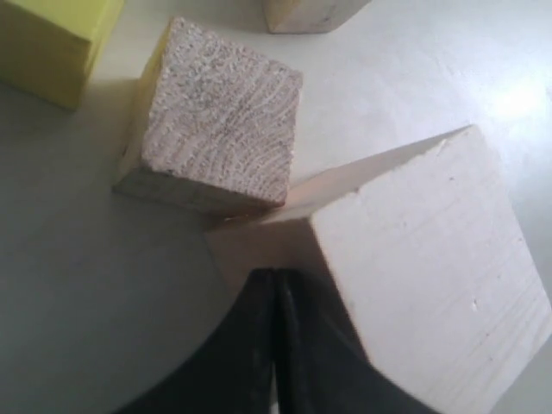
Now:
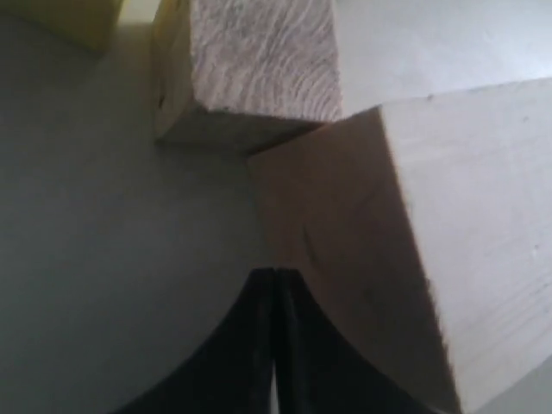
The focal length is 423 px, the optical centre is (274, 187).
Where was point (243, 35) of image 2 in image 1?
[205, 107]
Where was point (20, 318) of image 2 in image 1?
out of view
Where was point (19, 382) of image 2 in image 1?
out of view
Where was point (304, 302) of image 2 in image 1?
on the gripper
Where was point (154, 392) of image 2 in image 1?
on the gripper
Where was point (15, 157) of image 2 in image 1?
out of view
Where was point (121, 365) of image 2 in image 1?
out of view
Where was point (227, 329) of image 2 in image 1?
on the gripper
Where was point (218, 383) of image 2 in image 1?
on the gripper
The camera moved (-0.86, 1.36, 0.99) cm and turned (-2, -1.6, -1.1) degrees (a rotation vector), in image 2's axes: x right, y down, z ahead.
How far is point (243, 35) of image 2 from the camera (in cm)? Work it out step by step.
Same point in image 1: (205, 107)
Lens distortion: small
With the camera's turn undone = (205, 107) rotated by (2, 1.6, 1.1) degrees = (218, 91)
Parallax in y = 91 - 35 = 56 px
Pixels from centre = 91 - 187 = -96 px
Depth = (focal length · move down - pixels from centre · move ahead) / parallax = (423 · 1.36 - (-96) · 0.99) / 56 = (575.28 - (-95.04)) / 56 = 670.32 / 56 = 12.0 cm
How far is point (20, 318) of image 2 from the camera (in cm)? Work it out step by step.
Same point in image 1: out of view, so can't triangulate
Depth ≈ 13.0 cm
